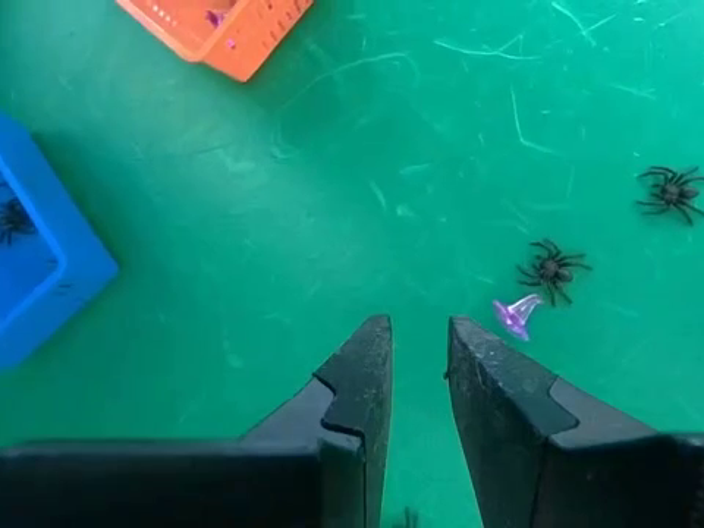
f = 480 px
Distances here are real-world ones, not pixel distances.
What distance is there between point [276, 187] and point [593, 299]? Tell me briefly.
7.0 inches
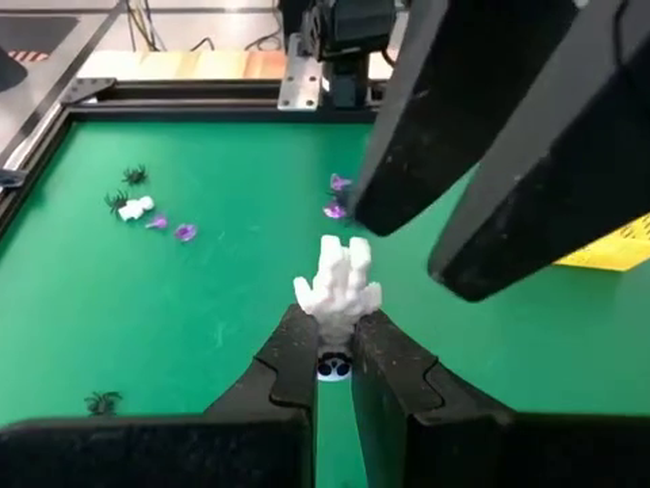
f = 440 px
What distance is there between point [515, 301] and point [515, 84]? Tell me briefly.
13.1 inches
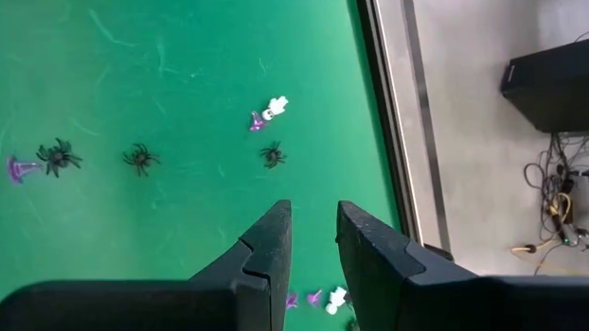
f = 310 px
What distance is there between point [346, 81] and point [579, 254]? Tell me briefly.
122.3 inches
